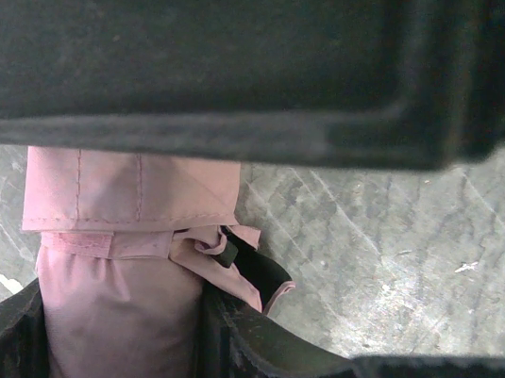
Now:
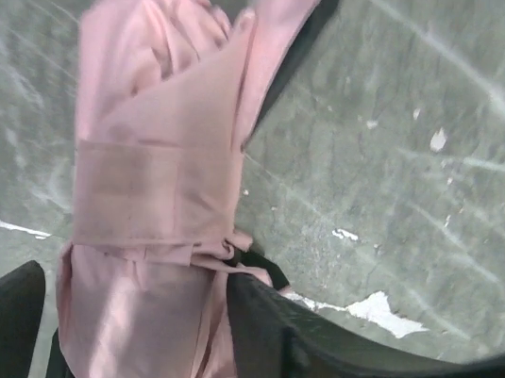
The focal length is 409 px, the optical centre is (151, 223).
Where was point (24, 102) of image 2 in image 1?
hidden
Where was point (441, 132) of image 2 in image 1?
out of view
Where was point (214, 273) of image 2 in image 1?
moved
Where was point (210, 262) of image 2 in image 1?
moved
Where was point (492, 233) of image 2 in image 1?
out of view
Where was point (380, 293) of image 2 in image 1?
out of view
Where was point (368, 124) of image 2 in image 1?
out of view
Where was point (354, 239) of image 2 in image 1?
out of view
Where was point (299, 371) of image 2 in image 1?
on the gripper
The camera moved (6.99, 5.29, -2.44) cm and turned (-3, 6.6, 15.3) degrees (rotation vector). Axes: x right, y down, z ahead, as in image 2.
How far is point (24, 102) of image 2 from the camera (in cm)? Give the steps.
Match in image 1: hidden, so can't triangulate
Estimated depth ≈ 17.8 cm
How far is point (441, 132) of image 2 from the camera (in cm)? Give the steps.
Match in image 1: out of view, so can't triangulate
Estimated depth ≈ 16.8 cm
